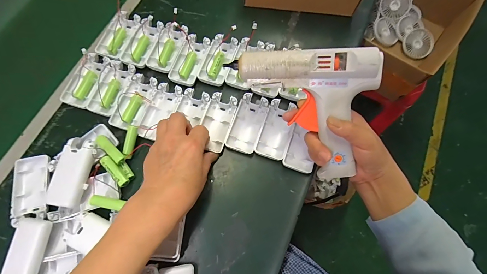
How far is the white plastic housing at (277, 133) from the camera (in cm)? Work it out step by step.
Opposite edges: (290, 102), (271, 159)
Actual span ≈ 9.3 cm
Span in pixels = sqrt((290 - 271)^2 + (159 - 102)^2) = 60 px
Focal length ≈ 240 px
Distance = focal length * actual span / span in pixels = 240 * 9.3 / 60 = 37.2 cm
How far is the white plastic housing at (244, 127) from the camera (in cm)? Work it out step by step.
Opposite edges: (262, 97), (243, 153)
Actual span ≈ 9.3 cm
Span in pixels = sqrt((262 - 243)^2 + (153 - 97)^2) = 59 px
Distance = focal length * actual span / span in pixels = 240 * 9.3 / 59 = 37.8 cm
